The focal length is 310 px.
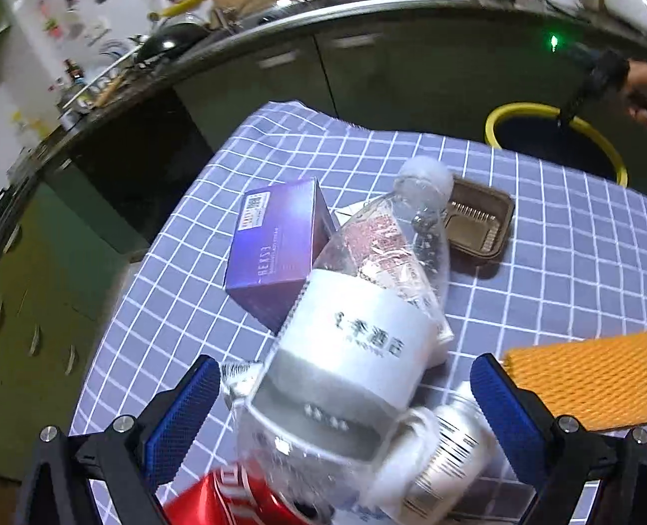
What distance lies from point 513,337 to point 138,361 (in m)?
0.323

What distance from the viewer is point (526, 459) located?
5.7 centimetres

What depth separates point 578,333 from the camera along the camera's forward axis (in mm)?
169

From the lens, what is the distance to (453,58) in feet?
1.870

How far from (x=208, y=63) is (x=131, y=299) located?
2.138 feet

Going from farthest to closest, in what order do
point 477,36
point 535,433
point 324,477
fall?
point 477,36 > point 324,477 > point 535,433

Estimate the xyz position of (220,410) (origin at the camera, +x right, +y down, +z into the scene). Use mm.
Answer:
(-84, 116, 214)

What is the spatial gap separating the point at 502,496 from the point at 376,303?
163 millimetres

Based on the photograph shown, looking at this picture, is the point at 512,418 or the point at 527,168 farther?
the point at 527,168

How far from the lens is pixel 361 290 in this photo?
0.126m

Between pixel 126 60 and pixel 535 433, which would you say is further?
pixel 126 60

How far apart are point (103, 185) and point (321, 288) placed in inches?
49.68

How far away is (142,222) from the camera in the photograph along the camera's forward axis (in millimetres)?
1182

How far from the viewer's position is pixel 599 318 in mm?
167

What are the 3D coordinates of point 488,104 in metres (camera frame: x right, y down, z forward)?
(0.436, -0.433, 0.658)

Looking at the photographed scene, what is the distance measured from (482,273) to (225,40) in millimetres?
821

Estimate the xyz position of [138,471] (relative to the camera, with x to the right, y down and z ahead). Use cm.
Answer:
(-4.4, 4.7, 4.8)

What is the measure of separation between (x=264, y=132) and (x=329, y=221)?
22.7cm

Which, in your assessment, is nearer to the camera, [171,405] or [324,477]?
[171,405]

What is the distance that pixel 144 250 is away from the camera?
137.1cm

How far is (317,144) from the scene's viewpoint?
352 mm

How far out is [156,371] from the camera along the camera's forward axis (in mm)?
242

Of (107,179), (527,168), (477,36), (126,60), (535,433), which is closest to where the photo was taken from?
(535,433)
